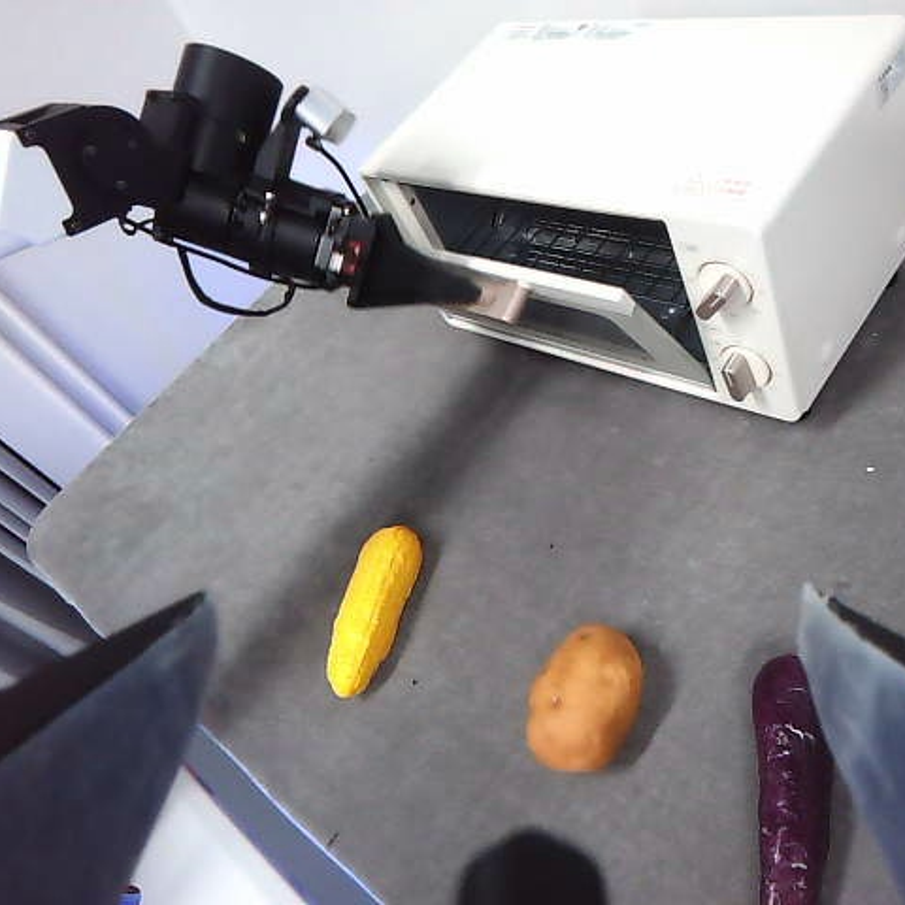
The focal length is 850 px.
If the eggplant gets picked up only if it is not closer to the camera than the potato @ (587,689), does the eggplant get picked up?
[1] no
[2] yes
[2] yes
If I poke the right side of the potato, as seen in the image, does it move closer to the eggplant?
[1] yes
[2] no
[2] no
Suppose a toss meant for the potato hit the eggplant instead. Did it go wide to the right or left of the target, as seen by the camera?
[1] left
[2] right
[2] right
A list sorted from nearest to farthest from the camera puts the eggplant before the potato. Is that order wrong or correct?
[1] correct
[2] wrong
[2] wrong
